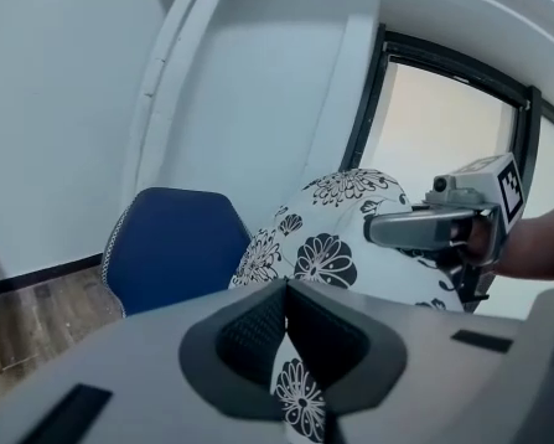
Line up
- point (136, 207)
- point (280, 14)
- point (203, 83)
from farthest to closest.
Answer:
point (203, 83) → point (280, 14) → point (136, 207)

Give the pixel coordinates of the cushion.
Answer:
(325,242)

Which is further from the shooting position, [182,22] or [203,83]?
[203,83]

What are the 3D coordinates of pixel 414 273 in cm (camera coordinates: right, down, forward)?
(11.1, 4.6, 13.3)

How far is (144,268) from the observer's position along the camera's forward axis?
0.45 m

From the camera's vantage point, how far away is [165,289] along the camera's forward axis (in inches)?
19.94

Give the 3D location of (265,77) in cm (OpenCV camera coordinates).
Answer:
(-4.8, -56.8, 60.1)

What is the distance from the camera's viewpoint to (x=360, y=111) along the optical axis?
0.69 metres

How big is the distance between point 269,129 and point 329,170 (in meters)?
0.28

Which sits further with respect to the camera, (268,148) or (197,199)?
(268,148)

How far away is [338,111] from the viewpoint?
0.53 metres

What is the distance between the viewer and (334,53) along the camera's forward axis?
48.3cm

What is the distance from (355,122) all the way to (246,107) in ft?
1.58

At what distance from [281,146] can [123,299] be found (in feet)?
2.32

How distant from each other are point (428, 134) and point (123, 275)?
1276mm

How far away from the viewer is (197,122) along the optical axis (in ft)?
2.53

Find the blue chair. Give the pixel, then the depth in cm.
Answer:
(176, 247), 50.3 cm

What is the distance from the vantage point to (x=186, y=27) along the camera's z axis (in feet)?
1.41

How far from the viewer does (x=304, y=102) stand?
1.880ft
